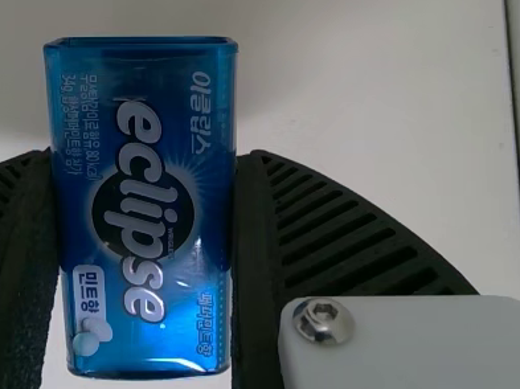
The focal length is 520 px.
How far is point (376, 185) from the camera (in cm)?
17.4
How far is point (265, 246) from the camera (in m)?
0.09
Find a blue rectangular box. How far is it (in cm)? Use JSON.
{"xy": [140, 106], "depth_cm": 10.0}
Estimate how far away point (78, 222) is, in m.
0.11
